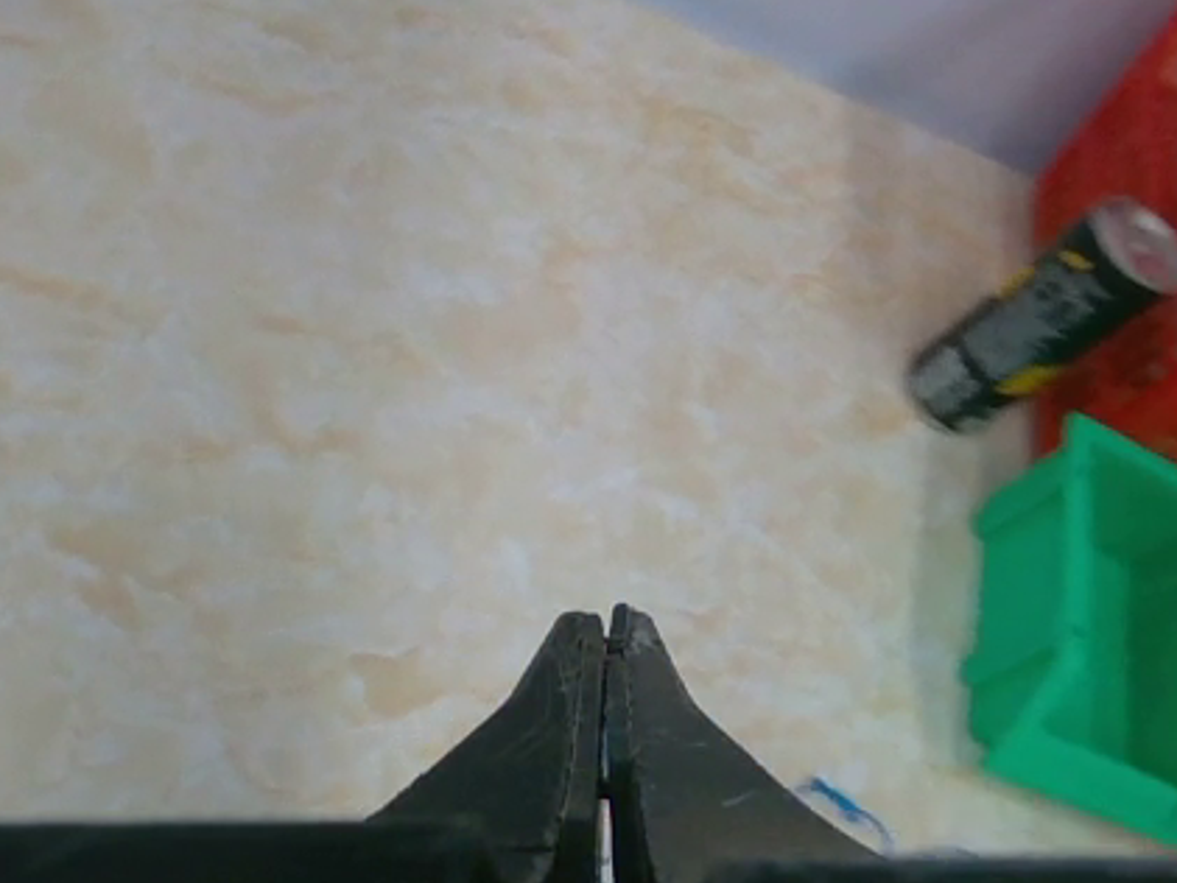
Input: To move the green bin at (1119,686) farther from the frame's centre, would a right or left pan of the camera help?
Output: Left
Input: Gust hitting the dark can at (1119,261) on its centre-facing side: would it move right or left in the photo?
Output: Right
